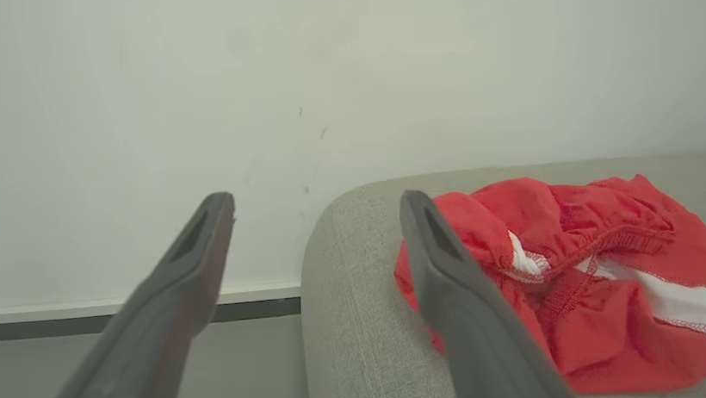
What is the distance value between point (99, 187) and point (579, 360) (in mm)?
627

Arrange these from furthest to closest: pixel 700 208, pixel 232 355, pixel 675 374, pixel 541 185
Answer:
pixel 232 355
pixel 700 208
pixel 541 185
pixel 675 374

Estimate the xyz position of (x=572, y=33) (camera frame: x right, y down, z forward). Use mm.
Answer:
(311, -236, 601)

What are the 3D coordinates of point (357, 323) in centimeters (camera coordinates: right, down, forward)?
(0.4, 9.9, 33.9)

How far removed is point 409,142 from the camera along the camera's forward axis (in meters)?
0.641

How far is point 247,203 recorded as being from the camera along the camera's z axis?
2.119ft

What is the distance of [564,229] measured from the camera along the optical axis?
0.884 feet

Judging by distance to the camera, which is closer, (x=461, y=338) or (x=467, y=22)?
(x=461, y=338)

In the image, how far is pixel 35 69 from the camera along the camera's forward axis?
0.520 m

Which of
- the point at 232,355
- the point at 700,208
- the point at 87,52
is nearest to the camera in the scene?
the point at 700,208

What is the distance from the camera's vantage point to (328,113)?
1.977 feet

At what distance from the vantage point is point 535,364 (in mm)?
67

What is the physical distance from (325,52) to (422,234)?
51.4 cm

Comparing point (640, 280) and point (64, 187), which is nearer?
point (640, 280)

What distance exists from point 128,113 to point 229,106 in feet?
0.452

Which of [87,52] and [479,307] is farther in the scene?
[87,52]

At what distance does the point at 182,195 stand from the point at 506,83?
50.8cm

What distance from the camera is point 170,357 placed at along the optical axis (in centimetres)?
7.3

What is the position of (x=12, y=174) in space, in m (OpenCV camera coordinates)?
(-0.490, -0.035, 0.574)

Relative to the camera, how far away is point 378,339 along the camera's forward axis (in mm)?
315

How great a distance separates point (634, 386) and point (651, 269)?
0.242 ft

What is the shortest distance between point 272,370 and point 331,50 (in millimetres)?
497

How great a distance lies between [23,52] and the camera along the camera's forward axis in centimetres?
50.9
